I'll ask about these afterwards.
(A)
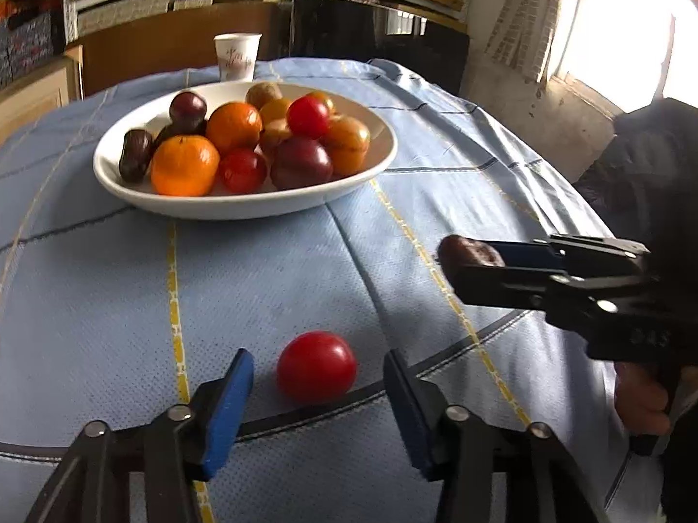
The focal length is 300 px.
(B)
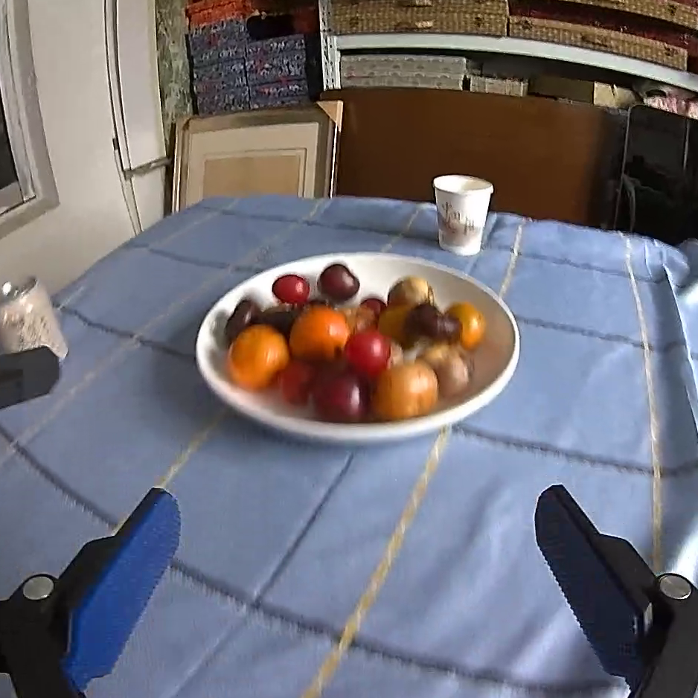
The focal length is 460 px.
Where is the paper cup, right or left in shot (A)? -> left
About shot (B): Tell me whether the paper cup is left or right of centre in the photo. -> right
